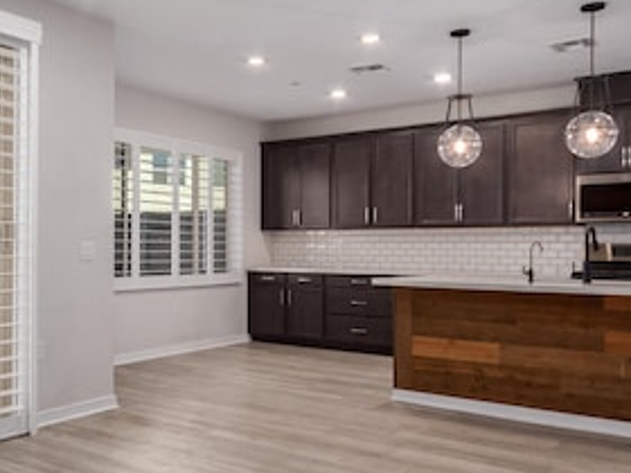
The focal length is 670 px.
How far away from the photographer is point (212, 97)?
726 cm

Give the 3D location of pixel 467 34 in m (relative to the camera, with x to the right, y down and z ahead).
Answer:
(1.07, -1.49, 5.47)

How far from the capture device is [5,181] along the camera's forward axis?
388 cm

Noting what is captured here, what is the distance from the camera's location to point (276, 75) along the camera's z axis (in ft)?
21.1

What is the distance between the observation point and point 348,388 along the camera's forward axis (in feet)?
18.6

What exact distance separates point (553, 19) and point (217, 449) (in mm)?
3757

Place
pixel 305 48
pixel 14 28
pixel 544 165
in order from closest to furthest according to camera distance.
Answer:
pixel 14 28, pixel 305 48, pixel 544 165

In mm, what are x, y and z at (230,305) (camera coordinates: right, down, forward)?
(-1053, 837, 8077)

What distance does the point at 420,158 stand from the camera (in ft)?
25.3

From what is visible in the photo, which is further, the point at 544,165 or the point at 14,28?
the point at 544,165

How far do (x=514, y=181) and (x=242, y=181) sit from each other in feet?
9.90

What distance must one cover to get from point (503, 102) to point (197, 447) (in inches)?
203

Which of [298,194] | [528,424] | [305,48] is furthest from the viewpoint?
[298,194]

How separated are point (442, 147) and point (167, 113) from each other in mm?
3262

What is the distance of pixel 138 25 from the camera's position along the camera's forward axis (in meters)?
4.82

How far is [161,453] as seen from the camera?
11.9ft

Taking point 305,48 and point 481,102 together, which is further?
point 481,102

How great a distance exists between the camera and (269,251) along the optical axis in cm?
882

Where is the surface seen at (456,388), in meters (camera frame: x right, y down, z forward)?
(0.95, 1.09, 5.04)

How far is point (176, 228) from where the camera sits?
7.28m

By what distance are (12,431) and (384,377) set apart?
3445mm

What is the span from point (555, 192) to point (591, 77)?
3.49 feet

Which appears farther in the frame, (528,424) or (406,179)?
(406,179)
